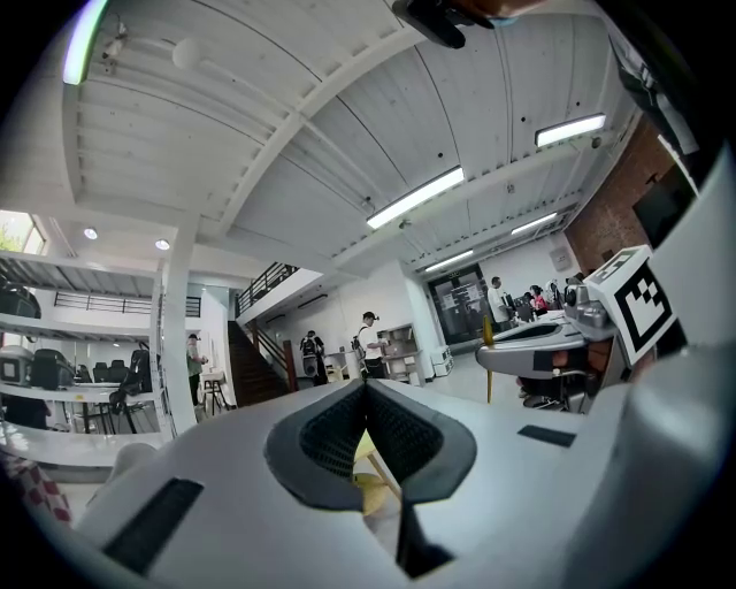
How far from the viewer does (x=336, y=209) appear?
216.4 centimetres

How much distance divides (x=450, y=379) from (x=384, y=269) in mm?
2812

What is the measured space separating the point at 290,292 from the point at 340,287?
139.9 centimetres

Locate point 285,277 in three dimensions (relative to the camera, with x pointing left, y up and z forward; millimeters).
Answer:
(2228, 494, 4635)

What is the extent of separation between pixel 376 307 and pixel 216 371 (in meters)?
3.853

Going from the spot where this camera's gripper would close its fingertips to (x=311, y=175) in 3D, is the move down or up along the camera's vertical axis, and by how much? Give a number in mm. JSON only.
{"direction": "up", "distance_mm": 1317}

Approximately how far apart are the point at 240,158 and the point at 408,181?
6.095ft

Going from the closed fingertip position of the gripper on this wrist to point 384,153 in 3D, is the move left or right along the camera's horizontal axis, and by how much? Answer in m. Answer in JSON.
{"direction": "right", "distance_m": 0.197}

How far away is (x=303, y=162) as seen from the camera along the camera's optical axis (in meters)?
1.398

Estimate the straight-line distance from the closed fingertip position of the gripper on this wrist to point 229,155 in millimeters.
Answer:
2021

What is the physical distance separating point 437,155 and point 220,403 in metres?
5.436

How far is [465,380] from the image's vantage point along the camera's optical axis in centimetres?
275.6

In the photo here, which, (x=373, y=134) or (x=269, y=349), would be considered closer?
(x=373, y=134)

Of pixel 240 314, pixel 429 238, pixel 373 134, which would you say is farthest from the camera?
pixel 240 314

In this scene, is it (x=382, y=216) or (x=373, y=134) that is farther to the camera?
(x=382, y=216)

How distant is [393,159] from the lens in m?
1.575

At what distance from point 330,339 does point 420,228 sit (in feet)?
12.336

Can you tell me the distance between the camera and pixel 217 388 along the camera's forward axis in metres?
2.551

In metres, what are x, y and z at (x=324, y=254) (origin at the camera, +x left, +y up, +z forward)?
(0.765, 0.778, 3.233)

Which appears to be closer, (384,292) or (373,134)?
(373,134)

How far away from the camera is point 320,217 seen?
224.4 centimetres

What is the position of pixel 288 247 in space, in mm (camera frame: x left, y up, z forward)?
(1228, 761, 2598)

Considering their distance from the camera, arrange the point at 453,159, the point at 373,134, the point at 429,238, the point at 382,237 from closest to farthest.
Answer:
the point at 373,134 < the point at 453,159 < the point at 382,237 < the point at 429,238

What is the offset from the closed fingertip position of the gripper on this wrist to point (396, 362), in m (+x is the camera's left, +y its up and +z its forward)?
(-0.671, -1.414, 3.466)

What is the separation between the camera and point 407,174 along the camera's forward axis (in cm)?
180.2

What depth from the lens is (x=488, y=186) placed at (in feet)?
6.416

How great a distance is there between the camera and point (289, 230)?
2324 mm
